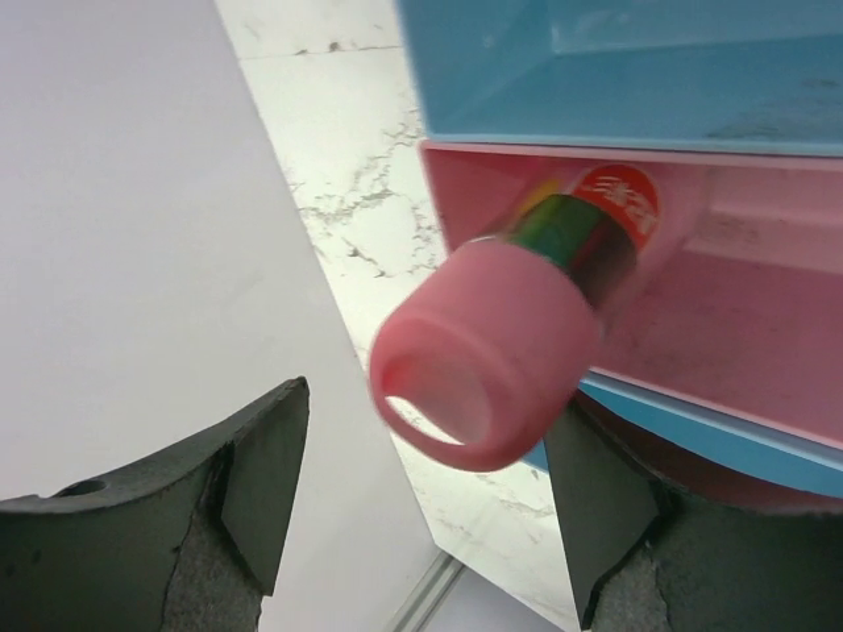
In the direction the gripper is pointing, how far off is the light blue bin at x=694, y=75? Give it in cm. Roughly is fine.
=> I'd say 5 centimetres.
Tell me whether the light blue bin at x=694, y=75 sits left of the fingers. Return a boolean.
=> false
